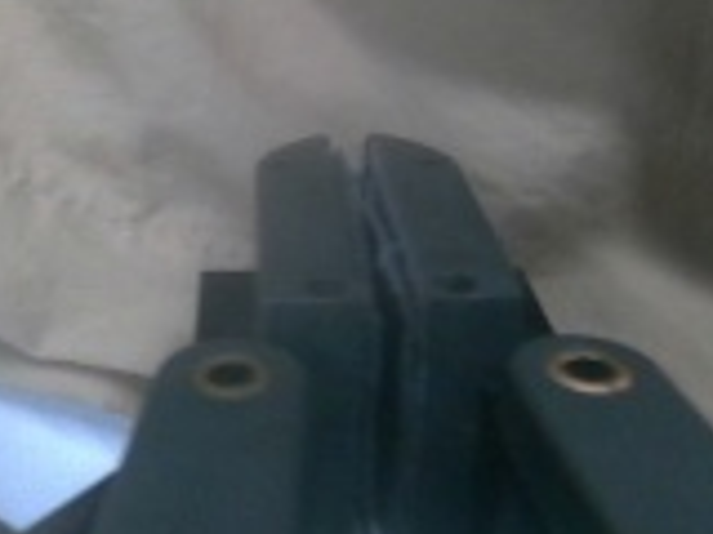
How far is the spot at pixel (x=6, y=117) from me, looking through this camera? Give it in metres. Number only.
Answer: 0.109
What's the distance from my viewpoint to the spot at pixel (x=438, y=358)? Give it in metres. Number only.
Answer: 0.076
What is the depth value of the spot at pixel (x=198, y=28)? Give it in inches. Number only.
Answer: 4.4
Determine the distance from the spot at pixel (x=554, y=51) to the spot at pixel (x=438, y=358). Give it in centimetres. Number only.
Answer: 4.9
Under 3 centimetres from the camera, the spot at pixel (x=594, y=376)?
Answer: no
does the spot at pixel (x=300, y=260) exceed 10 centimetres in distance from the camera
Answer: no
